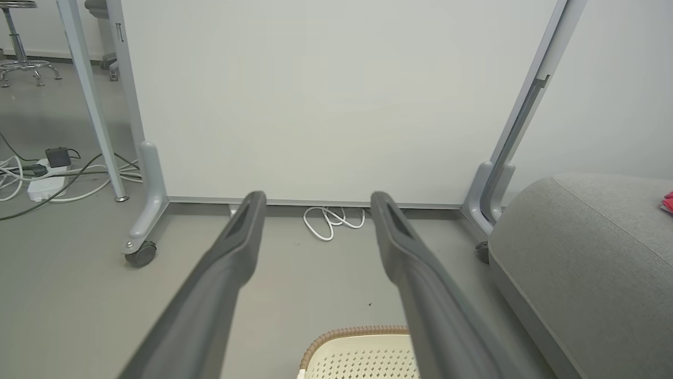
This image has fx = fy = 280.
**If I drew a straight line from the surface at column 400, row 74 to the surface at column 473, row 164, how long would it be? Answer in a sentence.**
Between the surface at column 400, row 74 and the surface at column 473, row 164, the distance is 0.371 meters.

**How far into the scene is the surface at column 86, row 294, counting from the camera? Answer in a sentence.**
In camera coordinates, the surface at column 86, row 294 has a depth of 0.569 meters.

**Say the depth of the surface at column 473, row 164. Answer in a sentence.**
Along the camera's viewing axis, the surface at column 473, row 164 is 0.841 meters out.

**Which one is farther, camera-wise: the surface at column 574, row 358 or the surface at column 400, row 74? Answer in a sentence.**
Between the surface at column 574, row 358 and the surface at column 400, row 74, the one lying at greater depth is the surface at column 400, row 74.

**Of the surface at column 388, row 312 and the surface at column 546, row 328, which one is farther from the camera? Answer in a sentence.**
Of the surface at column 546, row 328 and the surface at column 388, row 312, the camera is farther from the surface at column 388, row 312.

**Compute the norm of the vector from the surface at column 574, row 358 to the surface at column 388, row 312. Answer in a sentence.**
The distance of the surface at column 574, row 358 from the surface at column 388, row 312 is about 0.331 meters.

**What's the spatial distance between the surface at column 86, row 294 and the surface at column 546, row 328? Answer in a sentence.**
The actual distance between the surface at column 86, row 294 and the surface at column 546, row 328 is close to 0.928 meters.

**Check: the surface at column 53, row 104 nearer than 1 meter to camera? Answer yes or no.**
No

